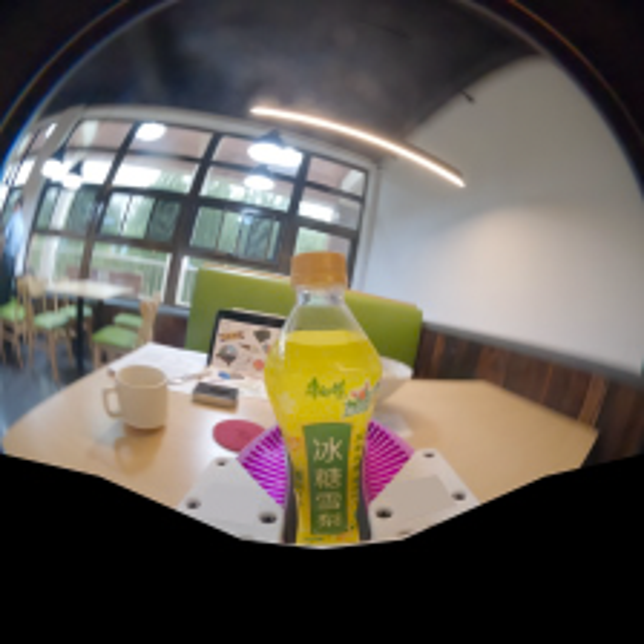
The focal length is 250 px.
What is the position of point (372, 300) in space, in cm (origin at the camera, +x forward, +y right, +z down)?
(138.6, 27.2, -11.3)

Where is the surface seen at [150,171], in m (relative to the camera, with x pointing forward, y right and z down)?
(2.111, -2.161, -1.871)

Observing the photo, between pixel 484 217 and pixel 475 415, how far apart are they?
1.213m

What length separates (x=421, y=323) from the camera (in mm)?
1515

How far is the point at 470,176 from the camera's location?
50.40 inches

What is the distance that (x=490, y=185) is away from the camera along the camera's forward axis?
110.9 centimetres

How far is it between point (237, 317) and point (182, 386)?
0.919 ft

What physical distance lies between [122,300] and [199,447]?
295.2cm

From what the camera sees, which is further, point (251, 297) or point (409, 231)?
point (409, 231)

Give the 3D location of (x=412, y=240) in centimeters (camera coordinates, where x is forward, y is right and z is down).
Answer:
(197.7, 75.9, -68.8)

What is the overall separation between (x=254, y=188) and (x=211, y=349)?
2.701 meters

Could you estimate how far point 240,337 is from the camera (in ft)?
2.174

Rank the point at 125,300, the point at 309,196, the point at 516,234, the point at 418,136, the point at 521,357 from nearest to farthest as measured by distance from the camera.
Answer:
the point at 521,357
the point at 516,234
the point at 418,136
the point at 125,300
the point at 309,196

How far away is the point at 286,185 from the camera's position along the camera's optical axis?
2791 millimetres

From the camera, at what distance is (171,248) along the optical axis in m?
2.469

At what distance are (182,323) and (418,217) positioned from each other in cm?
267.3

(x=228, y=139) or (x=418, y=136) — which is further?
(x=228, y=139)

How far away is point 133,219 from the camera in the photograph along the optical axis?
219.2cm

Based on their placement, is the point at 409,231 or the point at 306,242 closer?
the point at 409,231

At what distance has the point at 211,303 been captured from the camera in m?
1.143

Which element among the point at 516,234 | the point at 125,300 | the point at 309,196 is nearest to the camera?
the point at 516,234

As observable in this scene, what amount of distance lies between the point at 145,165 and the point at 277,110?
2.558m

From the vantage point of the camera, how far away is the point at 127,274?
7.578 feet
